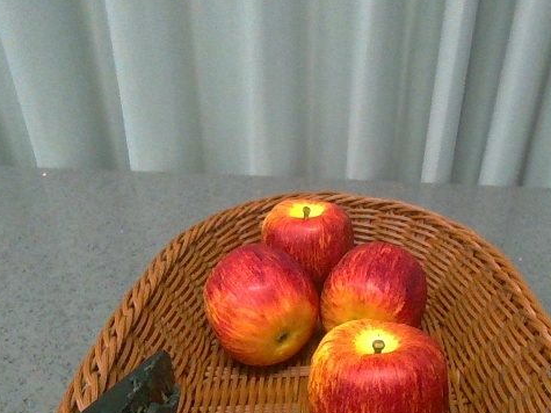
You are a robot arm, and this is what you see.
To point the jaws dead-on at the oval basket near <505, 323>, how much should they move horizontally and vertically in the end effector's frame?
Right: 10.2 cm, then down: 10.5 cm.
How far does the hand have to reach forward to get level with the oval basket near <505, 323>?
~14.2 cm.
